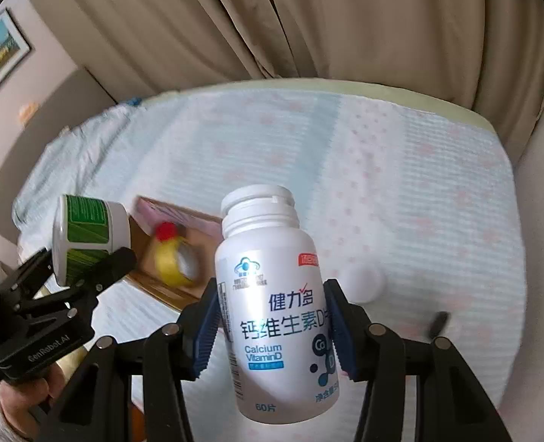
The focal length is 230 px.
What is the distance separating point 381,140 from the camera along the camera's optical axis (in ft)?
1.529

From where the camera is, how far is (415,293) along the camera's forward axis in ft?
1.046

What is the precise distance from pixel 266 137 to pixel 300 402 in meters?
0.567

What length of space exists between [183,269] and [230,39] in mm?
743

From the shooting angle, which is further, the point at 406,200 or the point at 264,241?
the point at 406,200

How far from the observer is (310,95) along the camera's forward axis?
1.939 feet

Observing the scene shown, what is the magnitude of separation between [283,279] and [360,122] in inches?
21.11

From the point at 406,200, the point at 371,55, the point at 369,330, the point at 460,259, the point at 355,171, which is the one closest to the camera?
the point at 369,330

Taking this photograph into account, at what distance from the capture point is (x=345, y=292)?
0.328 metres

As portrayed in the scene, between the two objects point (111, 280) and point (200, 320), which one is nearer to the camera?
point (200, 320)

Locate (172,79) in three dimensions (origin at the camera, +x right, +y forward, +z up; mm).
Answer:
(-464, 869, 666)

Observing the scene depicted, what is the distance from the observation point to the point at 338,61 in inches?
22.72

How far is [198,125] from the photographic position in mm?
676

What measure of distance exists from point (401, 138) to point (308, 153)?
0.739ft

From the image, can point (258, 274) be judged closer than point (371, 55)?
Yes

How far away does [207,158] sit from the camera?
1.936 ft

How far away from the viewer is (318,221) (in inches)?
16.85

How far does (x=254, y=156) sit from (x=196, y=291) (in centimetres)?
33.2

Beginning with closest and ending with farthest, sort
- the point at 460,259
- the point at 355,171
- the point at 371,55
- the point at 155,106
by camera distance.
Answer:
the point at 460,259, the point at 355,171, the point at 371,55, the point at 155,106

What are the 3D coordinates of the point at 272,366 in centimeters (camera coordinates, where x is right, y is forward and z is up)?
(0.0, 7.6, -5.5)

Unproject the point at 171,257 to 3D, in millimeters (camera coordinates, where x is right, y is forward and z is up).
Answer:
(-177, 379, -64)

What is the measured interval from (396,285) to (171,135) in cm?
77.5

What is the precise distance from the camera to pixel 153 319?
424mm
